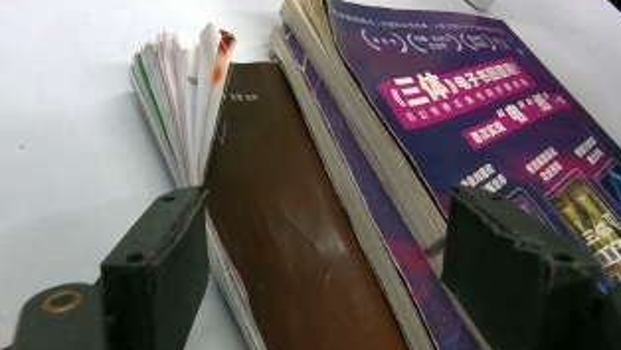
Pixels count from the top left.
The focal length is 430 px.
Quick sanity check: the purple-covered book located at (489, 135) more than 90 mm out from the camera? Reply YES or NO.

YES.

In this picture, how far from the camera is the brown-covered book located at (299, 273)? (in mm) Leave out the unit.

139

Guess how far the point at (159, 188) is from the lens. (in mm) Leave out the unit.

142

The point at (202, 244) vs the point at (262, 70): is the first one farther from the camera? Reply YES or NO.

NO.

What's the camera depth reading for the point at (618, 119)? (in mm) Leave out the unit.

324

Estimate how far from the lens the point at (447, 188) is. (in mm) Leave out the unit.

164

